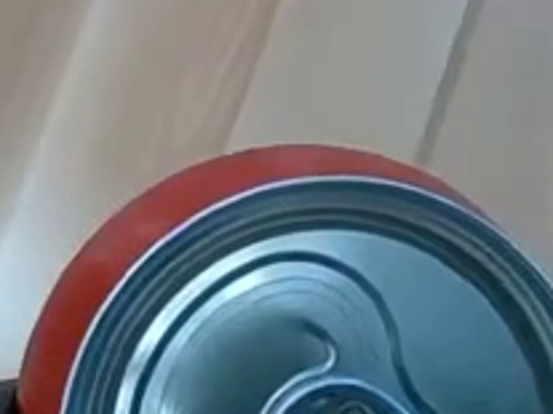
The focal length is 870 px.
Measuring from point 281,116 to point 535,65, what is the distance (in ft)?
0.203

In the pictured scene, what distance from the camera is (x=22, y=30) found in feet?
0.686

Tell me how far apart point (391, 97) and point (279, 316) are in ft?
0.444

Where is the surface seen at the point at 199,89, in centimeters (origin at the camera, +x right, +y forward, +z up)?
(-1.9, 20.9, 2.8)

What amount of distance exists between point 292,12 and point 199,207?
0.136 metres

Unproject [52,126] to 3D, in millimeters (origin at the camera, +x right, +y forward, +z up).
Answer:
(-54, 206, 19)

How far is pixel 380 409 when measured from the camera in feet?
0.274

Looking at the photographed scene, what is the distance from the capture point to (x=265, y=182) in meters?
0.086

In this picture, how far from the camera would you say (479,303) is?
8.6 cm

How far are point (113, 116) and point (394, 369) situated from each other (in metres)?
0.138

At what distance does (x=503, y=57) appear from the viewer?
0.214 m

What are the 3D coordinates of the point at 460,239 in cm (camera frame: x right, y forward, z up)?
(1.8, 8.6, -0.3)

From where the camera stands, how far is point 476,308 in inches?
3.37

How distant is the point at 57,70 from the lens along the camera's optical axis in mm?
208

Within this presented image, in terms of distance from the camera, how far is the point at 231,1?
21.3 cm

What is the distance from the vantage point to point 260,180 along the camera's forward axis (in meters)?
0.087
